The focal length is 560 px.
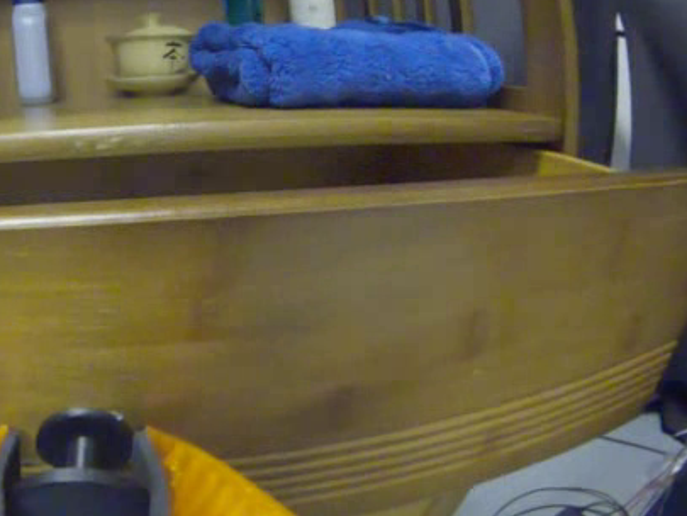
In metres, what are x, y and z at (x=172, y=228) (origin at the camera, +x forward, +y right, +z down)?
(0.126, -0.040, -0.008)

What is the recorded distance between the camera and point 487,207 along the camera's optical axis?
16.6 centimetres

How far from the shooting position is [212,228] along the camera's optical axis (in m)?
0.130

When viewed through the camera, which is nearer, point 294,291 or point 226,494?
point 226,494

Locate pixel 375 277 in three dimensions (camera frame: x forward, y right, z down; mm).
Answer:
(156, 9, 6)

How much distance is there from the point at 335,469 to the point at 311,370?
1.95 inches

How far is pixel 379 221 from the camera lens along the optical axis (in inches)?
5.88

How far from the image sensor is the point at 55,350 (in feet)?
0.407

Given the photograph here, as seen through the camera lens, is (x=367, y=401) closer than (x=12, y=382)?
No

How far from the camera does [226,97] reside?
1.125ft

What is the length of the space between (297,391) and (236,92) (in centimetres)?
22.1

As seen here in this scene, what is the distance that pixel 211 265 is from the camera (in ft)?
0.438

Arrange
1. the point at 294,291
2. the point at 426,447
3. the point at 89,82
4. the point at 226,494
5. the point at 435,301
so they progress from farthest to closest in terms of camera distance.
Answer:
the point at 89,82
the point at 426,447
the point at 435,301
the point at 294,291
the point at 226,494

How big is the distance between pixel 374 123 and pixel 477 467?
0.594ft

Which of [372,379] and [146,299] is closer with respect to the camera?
[146,299]

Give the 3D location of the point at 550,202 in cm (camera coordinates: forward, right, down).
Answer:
(17.7, 7.2, -1.8)

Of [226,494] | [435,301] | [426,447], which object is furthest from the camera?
[426,447]

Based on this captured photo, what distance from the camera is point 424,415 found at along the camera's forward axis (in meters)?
0.189

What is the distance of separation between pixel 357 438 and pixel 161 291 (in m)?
0.092

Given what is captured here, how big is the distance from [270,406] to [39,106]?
1.217 ft

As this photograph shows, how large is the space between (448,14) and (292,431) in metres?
0.374

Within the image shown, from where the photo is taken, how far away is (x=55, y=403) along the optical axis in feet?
0.424

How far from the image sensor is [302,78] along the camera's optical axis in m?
0.284
